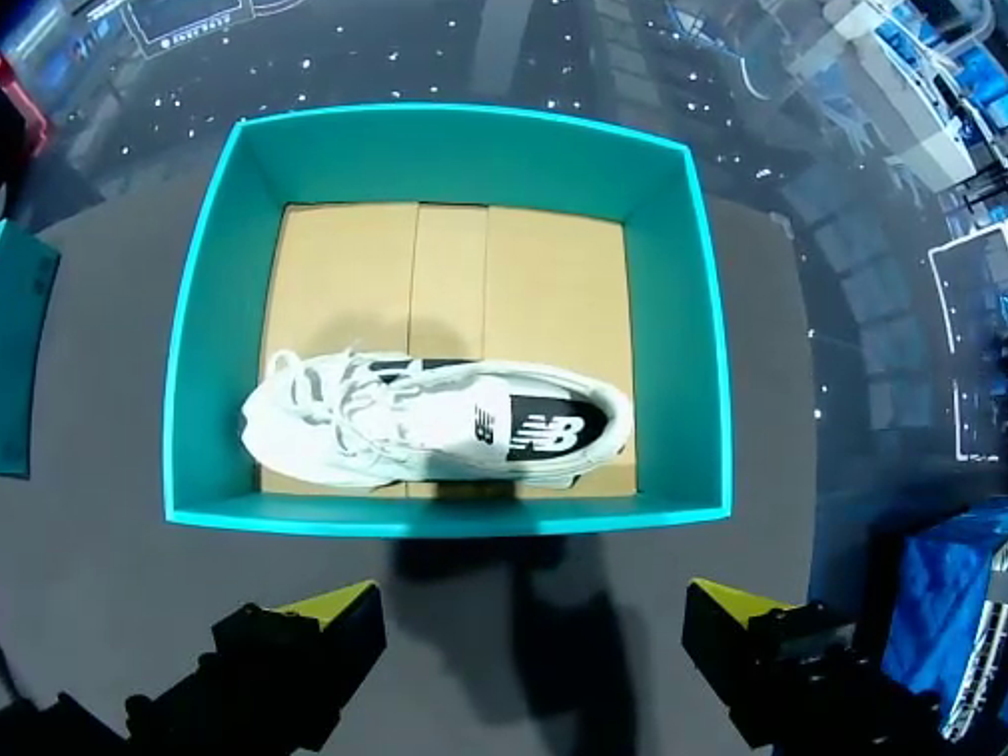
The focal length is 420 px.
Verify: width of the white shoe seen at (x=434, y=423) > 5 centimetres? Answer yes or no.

yes

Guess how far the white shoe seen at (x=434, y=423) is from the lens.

I'd say 26.7 centimetres.

